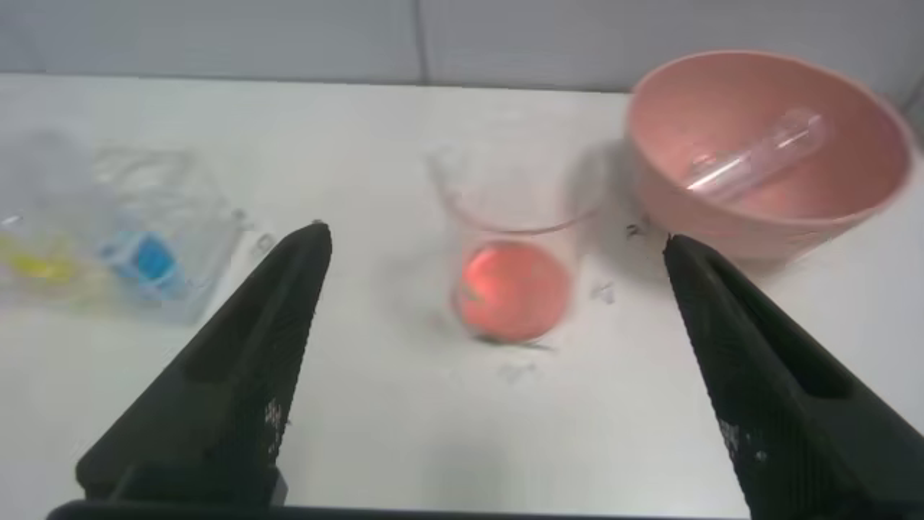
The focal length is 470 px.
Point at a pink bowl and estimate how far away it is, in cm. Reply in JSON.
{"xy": [713, 98], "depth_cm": 32.1}
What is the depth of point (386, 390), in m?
0.264
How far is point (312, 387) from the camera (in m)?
0.267
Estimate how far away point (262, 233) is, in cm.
33.8
